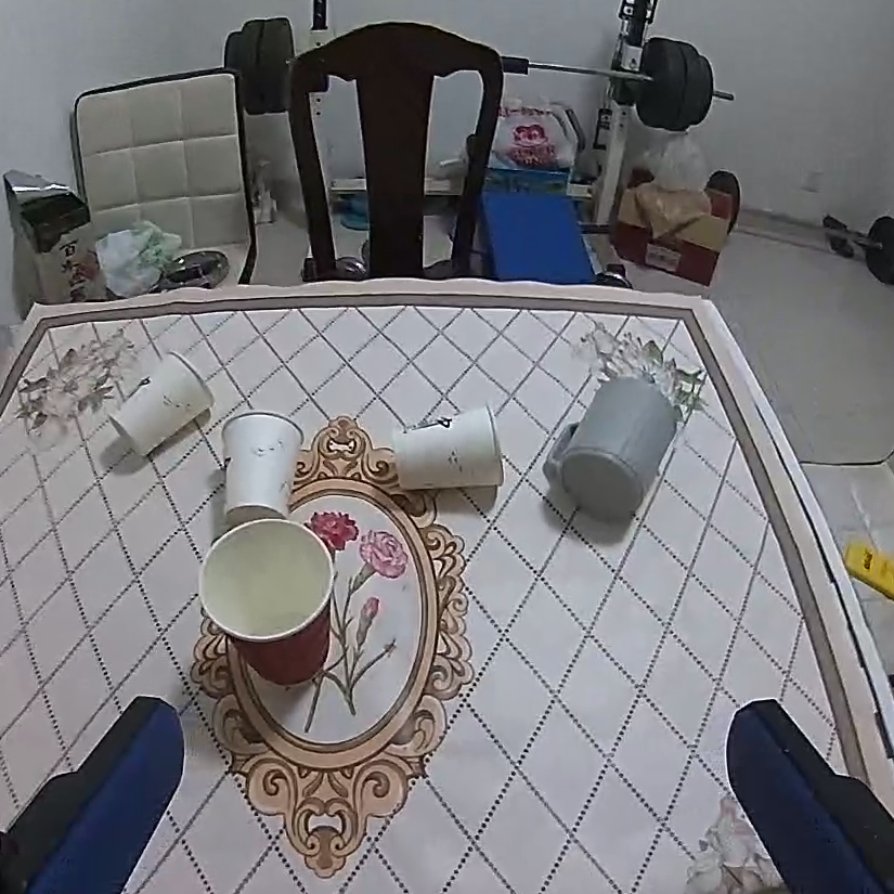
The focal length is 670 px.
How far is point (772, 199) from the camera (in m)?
2.436
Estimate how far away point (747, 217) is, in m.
2.465
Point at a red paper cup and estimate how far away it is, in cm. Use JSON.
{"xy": [269, 572], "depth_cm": 42.3}
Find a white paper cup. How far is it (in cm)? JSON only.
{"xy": [262, 445], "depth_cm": 53.6}
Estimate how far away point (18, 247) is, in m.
1.033
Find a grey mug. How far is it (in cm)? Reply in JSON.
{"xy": [606, 460], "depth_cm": 53.4}
